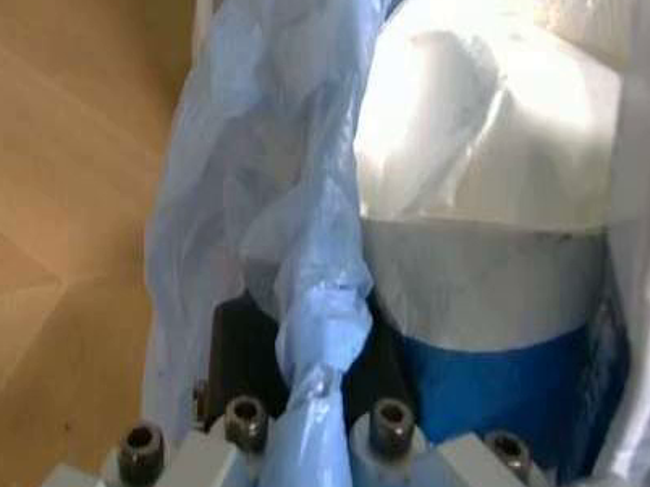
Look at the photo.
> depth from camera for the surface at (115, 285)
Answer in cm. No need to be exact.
47 cm.
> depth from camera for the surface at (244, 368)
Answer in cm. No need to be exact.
11 cm.
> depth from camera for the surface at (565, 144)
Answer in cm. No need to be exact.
11 cm.
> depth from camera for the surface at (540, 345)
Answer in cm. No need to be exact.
11 cm.
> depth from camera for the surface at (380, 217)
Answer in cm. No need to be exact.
12 cm.
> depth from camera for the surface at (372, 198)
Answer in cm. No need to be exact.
12 cm.
